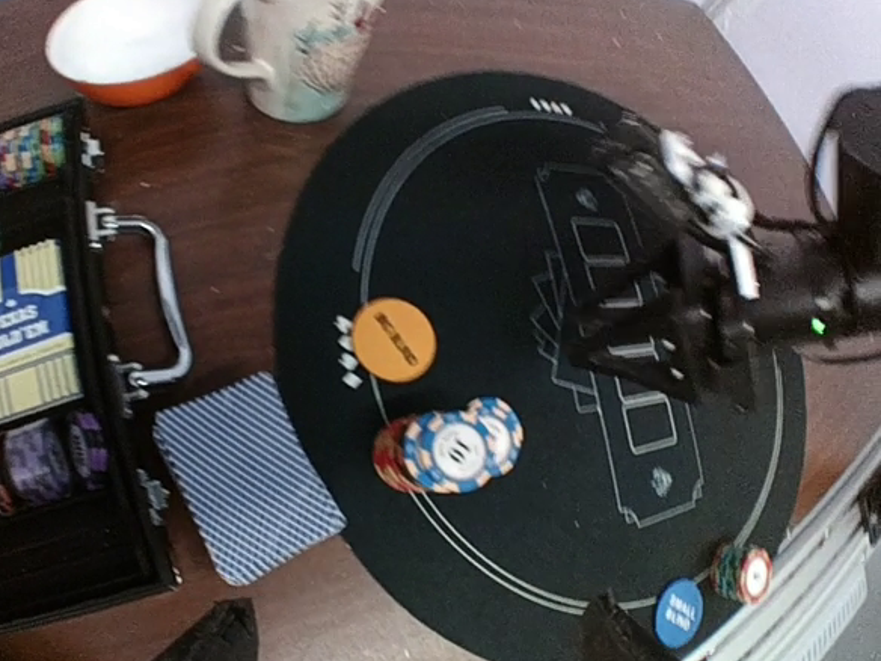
- Can you tell me whether the mug or the orange disc marked BIG BLIND is closer to the gripper's fingertips?
A: the orange disc marked BIG BLIND
B: the mug
- A
- Looking at the picture, are the fingertips to the right or to the left of the black case at 91,551?
A: left
B: right
- B
- Can you tell me whether moving the gripper 4 centimeters forward would leave its fingertips short of the black case at 91,551?
A: No
B: Yes
- B
- Vertical direction only, in the image: which way is the orange disc marked BIG BLIND from the black case at 91,551, up or down?
A: down
B: up
- B
